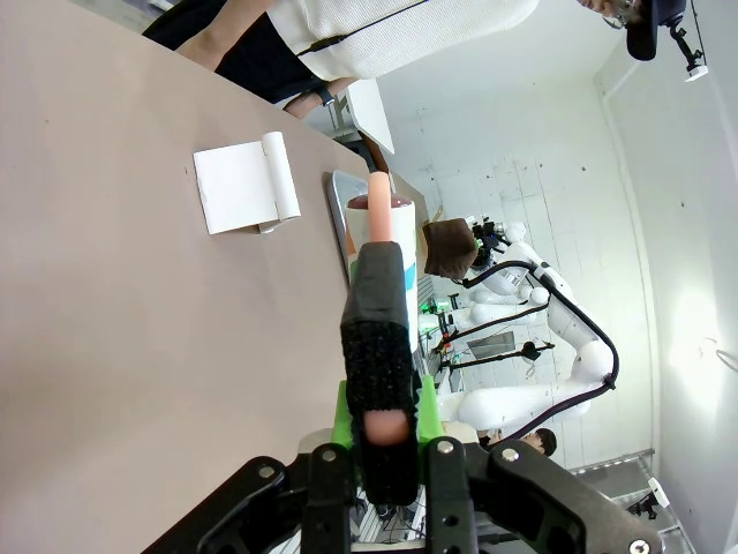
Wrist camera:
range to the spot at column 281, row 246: 63.1 cm.
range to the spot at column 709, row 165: 210.6 cm.
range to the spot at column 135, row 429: 30.1 cm.
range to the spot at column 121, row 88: 33.4 cm.
